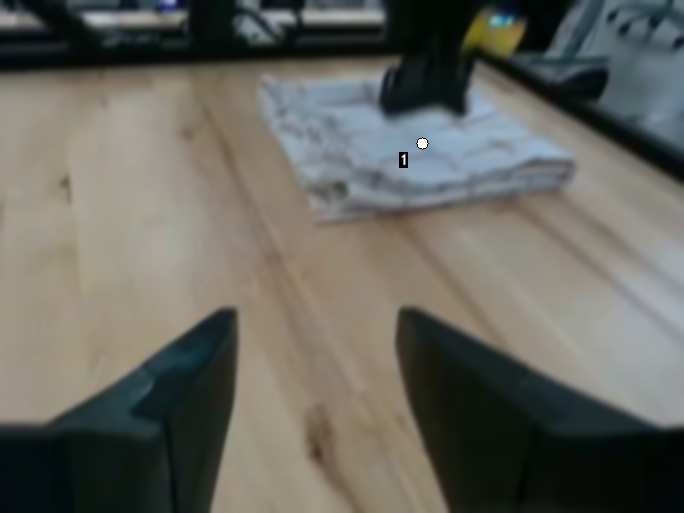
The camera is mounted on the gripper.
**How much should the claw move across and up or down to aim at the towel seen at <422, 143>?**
121 mm to the right, then 5 mm up

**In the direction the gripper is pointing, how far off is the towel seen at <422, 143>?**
335 mm

